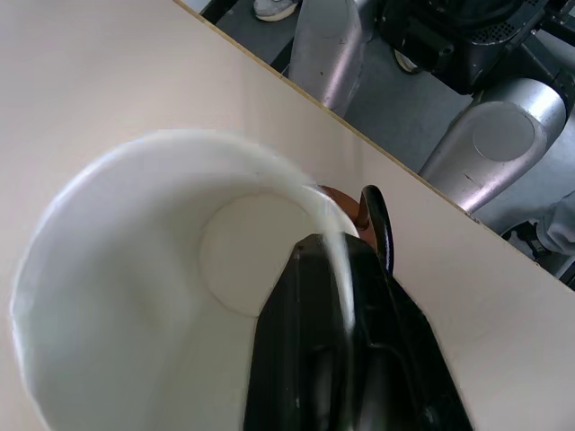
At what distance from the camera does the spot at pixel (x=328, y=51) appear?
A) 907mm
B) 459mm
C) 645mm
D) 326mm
B)
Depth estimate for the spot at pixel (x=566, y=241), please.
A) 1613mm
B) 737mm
B)
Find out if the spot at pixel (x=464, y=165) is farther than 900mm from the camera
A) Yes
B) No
B)
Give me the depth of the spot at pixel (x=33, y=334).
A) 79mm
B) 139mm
A)
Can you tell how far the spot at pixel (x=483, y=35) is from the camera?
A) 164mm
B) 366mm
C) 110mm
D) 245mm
B)
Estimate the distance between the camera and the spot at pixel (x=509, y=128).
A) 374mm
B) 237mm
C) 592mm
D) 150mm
A)
